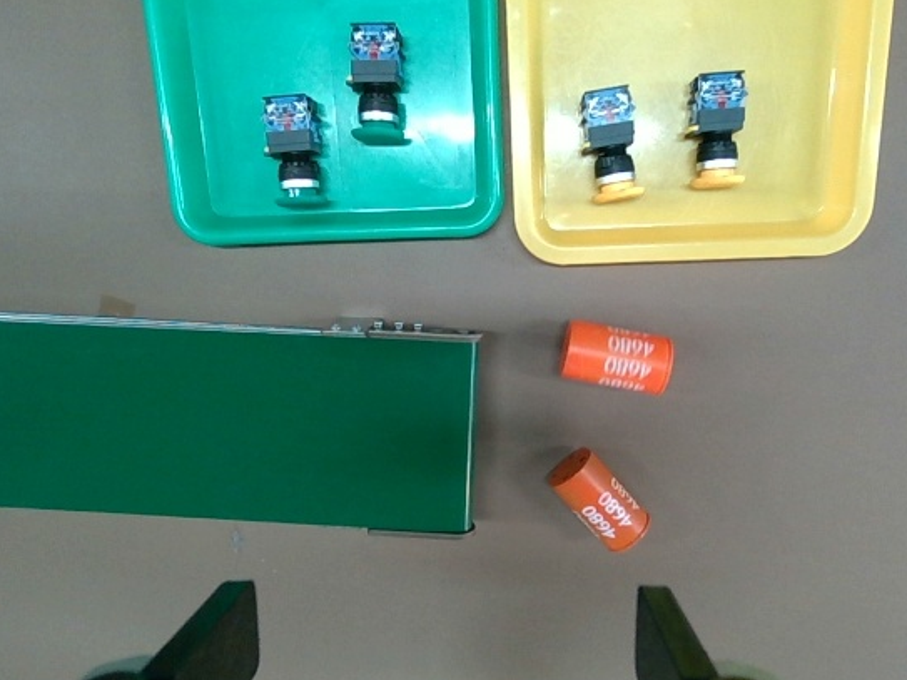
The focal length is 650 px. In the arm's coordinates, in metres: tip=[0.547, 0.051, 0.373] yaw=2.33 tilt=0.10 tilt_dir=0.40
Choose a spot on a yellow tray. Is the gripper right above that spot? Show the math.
Yellow tray: pixel (588, 25)
Spot straight below the gripper: (493, 346)
Offset right in the picture ≈ 0.073 m
Offset up in the picture ≈ 0.240 m
Picture right, in the arm's axes = (cos(yaw), sin(yaw)) = (cos(2.33), sin(2.33)) = (-0.688, 0.725)
Picture up, in the arm's axes = (-sin(yaw), cos(yaw)) = (-0.725, -0.688)
Move = offset right × picture right + offset up × picture up = 0.073 × (-0.688, 0.725) + 0.240 × (-0.725, -0.688) = (-0.224, -0.112) m
Target = tip + move = (0.547, 0.051) + (-0.224, -0.112) = (0.323, -0.061) m
Distance to move = √((-0.224)² + (-0.112)²) = 0.250 m
Lined up (within 0.02 m)? 0.250 ≥ 0.02, so no
